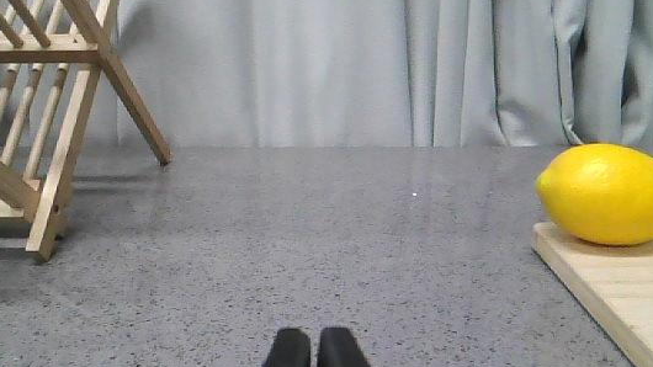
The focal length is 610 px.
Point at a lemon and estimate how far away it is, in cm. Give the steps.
Location: (608, 192)
Edge pixels: (609, 144), (609, 244)
Size in the image = 244 - 144 = 100 px
Actual size ≈ 6.3 cm
Distance from the camera = focal length * actual size / size in the image = 610 * 6.3 / 100 = 38.4 cm
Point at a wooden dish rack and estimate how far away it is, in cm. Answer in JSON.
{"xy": [20, 1], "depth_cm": 48.3}
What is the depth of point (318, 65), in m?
0.754
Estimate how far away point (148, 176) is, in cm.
64.8
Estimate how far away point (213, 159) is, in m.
0.712
